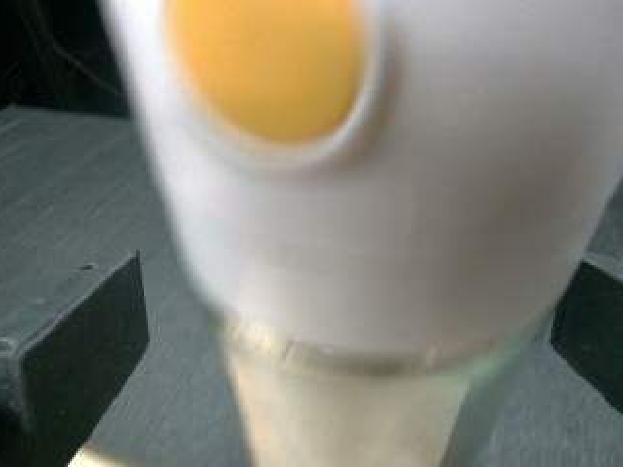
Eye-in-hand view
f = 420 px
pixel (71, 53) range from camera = 1.38 meters
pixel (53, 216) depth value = 0.22 meters
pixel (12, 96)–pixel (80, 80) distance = 0.21 meters
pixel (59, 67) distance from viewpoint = 1.35 meters
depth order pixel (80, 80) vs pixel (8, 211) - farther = pixel (80, 80)
